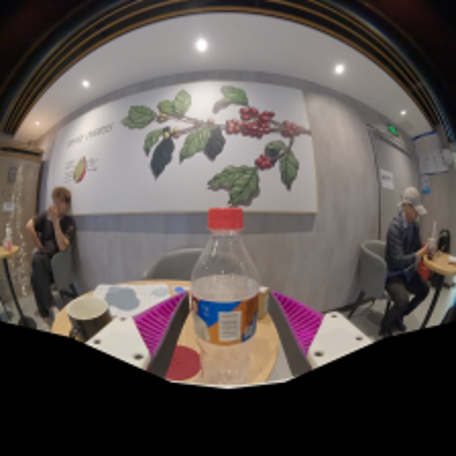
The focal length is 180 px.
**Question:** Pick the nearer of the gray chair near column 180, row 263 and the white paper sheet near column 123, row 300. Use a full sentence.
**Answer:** Comparing the gray chair near column 180, row 263 and the white paper sheet near column 123, row 300, the smaller distance from the camera belongs to the white paper sheet.

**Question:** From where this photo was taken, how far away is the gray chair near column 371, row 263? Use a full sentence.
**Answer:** From where the picture was taken, the gray chair near column 371, row 263 is about 1066 millimeters away.

